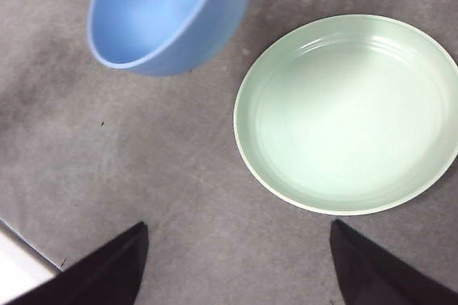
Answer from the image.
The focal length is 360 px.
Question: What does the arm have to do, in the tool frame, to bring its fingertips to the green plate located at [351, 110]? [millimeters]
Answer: 106 mm right, 22 mm down, 228 mm forward.

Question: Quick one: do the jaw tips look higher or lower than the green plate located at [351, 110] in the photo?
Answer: Lower.

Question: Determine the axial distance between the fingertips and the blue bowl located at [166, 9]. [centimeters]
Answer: 21.6 cm.

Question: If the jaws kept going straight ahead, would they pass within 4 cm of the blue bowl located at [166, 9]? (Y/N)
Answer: N.

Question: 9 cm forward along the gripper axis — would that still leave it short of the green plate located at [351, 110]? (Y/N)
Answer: Y.

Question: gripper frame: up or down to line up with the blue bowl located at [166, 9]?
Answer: Up.

